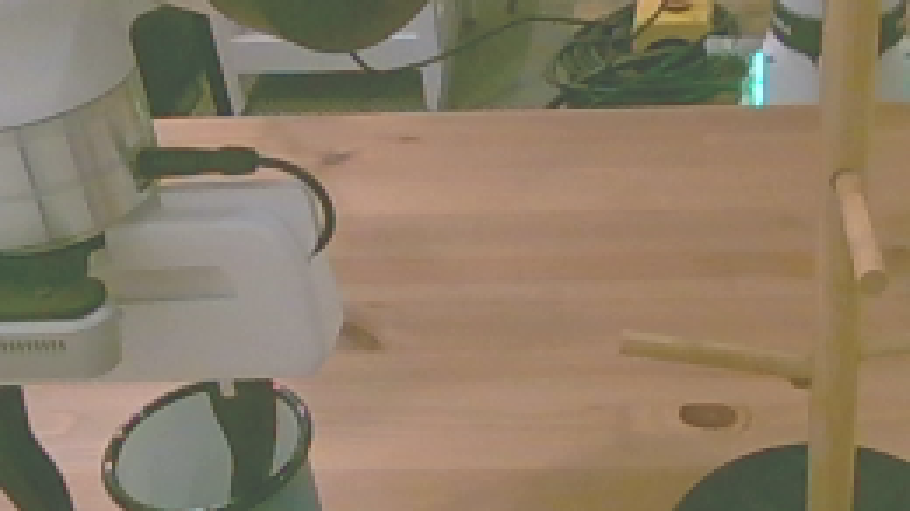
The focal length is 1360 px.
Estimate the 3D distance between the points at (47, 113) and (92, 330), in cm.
9.8
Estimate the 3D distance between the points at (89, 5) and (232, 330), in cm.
13.3
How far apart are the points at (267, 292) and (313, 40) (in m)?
0.103
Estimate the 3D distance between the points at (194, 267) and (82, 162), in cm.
5.9
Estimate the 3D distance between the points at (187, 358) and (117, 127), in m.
0.099
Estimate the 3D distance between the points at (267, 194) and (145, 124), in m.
0.051
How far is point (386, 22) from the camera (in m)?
0.477
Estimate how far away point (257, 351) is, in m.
0.527
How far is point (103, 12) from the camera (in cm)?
47.9
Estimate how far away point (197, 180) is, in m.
0.507
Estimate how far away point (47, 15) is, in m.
0.454
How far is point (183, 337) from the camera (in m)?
0.525
